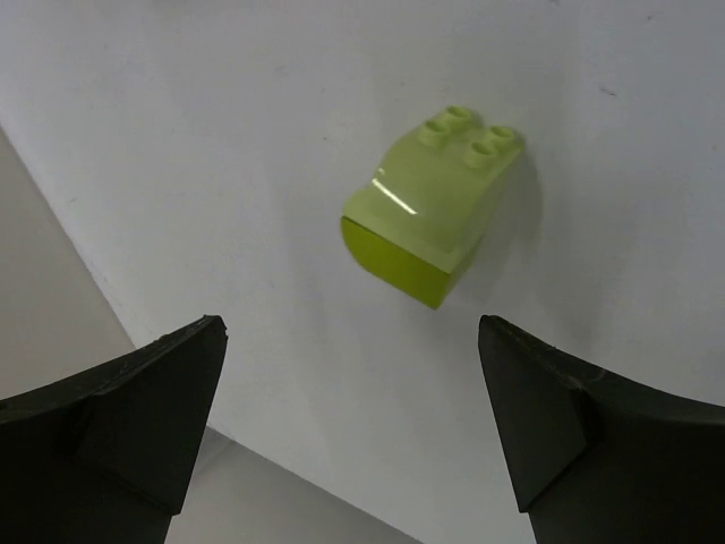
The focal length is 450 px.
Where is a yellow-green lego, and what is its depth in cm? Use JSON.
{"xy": [416, 223], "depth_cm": 14.1}
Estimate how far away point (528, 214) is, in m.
0.162
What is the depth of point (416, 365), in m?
0.245
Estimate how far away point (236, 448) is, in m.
0.617
